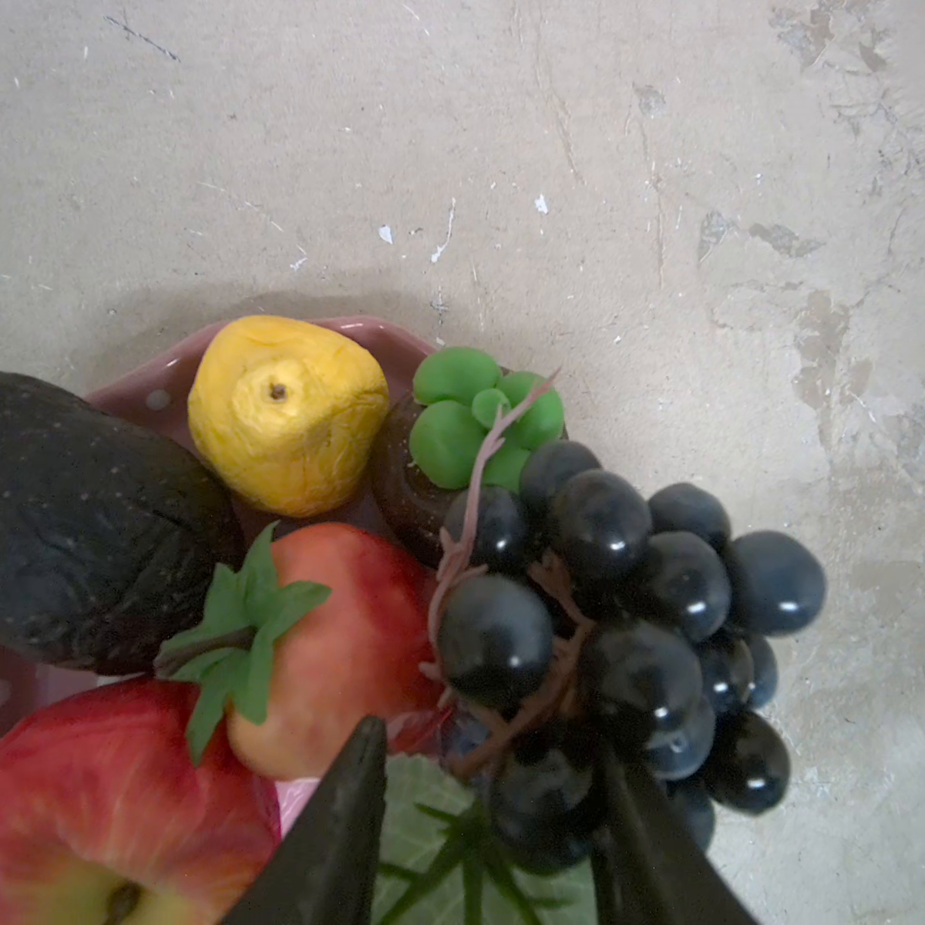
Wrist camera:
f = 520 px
To wedge a folded napkin into the gap between the dark avocado at <62, 521> and the yellow lemon at <285, 417>, which side of the yellow lemon at <285, 417> should it go against, from the camera's view: right or left? -> Left
Using pixel coordinates with the origin at the top-left corner, does the red apple at <85, 808> have a smaller x value than the yellow lemon at <285, 417>? -> Yes
If the arm reached for the image centre instead of the red apple at <85, 808>, which way would it be off from the red apple at <85, 808>, right or left? -> Right
If objects in the photo were listed from top to bottom, which of the yellow lemon at <285, 417> or the red apple at <85, 808> would come later? -> The red apple
